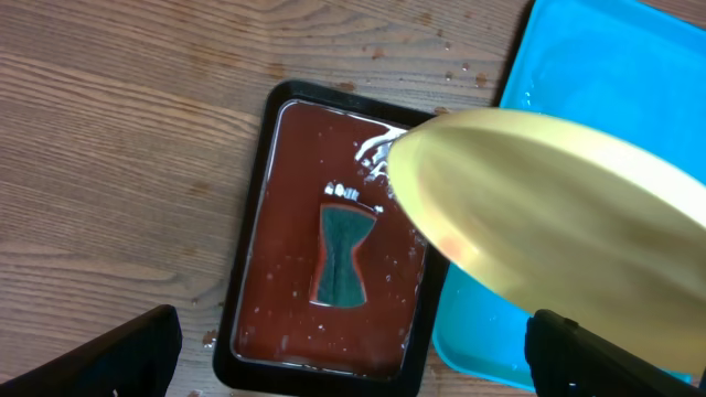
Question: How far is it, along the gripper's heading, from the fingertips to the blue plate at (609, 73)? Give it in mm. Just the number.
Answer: 329

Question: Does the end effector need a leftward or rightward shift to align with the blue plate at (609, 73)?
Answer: right

